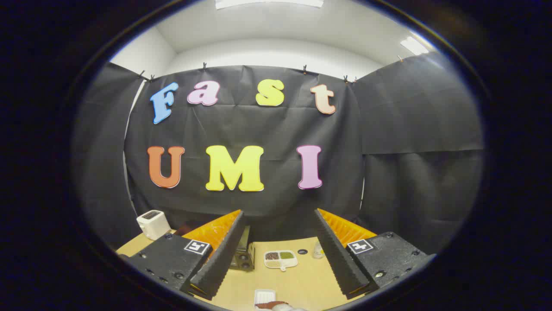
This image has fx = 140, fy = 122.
viewer distance to point (x=212, y=115) (cm) = 77.2
distance point (x=212, y=115) to point (x=377, y=166) (cm) = 116.3
camera depth of the small white sectioned dish seen at (x=280, y=259) (cm) = 49.9
